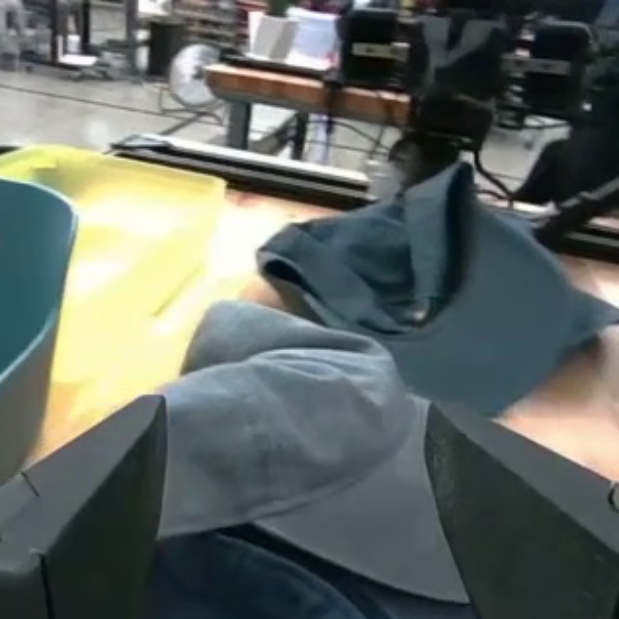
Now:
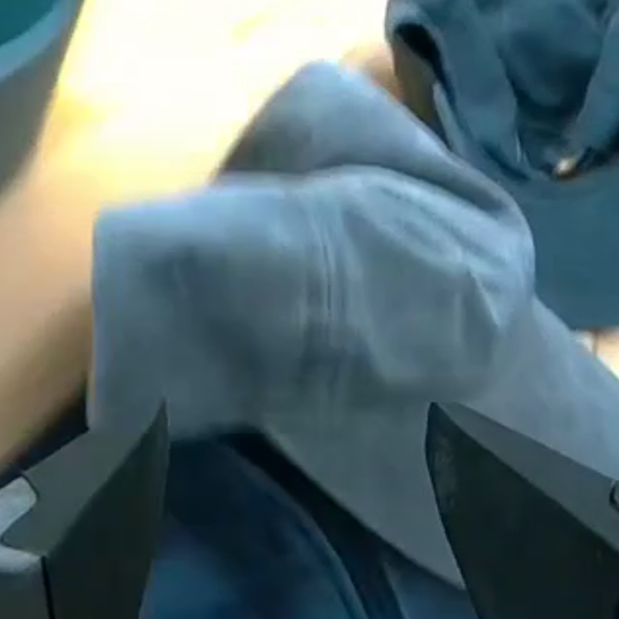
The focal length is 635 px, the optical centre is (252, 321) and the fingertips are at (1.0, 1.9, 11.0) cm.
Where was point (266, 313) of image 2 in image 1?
[225, 437]
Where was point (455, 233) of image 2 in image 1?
[333, 363]
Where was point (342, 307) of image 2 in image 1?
[271, 420]
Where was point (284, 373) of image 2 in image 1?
[251, 477]
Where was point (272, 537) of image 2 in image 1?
[283, 589]
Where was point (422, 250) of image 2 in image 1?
[312, 375]
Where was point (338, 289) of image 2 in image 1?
[265, 410]
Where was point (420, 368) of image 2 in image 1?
[339, 444]
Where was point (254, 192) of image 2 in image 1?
[197, 373]
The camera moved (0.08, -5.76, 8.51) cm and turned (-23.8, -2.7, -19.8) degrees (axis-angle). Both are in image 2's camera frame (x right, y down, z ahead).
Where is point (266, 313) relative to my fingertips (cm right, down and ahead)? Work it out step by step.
Match in image 1: (225, 437)
Lens distortion: small
With the camera's turn undone = (225, 437) rotated by (23.8, 2.7, 19.8) degrees = (263, 163)
Disparity in y = 163 − 313 = -150 px
Pixels from centre = 163 − 321 = -158 px
Depth = (focal length × move down − pixels from centre × move ahead) ÷ disparity = (635 × (-5.76) − (-158) × 8.51) ÷ (-150) = (-3657.6 − (-1344.58)) ÷ (-150) = -2313.02 ÷ (-150) = 15.4 cm
Right of the camera = (x − centre x) × depth ÷ focal length = (266 − 252) × 15.4 ÷ 635 = 0.3 cm
Down from the camera = (y − centre y) × depth ÷ focal length = (313 − 321) × 15.4 ÷ 635 = -0.2 cm
From the fingertips = (right, down, depth) − fingertips = (0.3, -0.2, 15.4) − (1.0, 1.9, 11.0) = (-0.7, -2.1, 4.4) cm
Between the fingers? no
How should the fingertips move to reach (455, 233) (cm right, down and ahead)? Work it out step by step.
Match in image 1: (333, 363)
Lens distortion: small
With the camera's turn undone = (333, 363) rotated by (23.8, 2.7, 19.8) degrees = (396, 128)
Disparity in y = 128 − 233 = -105 px
Pixels from centre = 128 − 321 = -193 px
Depth = (focal length × move down − pixels from centre × move ahead) ÷ disparity = (635 × (-5.76) − (-193) × 8.51) ÷ (-105) = (-3657.6 − (-1642.43)) ÷ (-105) = -2015.17 ÷ (-105) = 19.2 cm
Right of the camera = (x − centre x) × depth ÷ focal length = (455 − 252) × 19.2 ÷ 635 = 6.1 cm
Down from the camera = (y − centre y) × depth ÷ focal length = (233 − 321) × 19.2 ÷ 635 = -2.7 cm
From the fingertips = (right, down, depth) − fingertips = (6.1, -2.7, 19.2) − (1.0, 1.9, 11.0) = (5.1, -4.6, 8.2) cm
Between the fingers? no
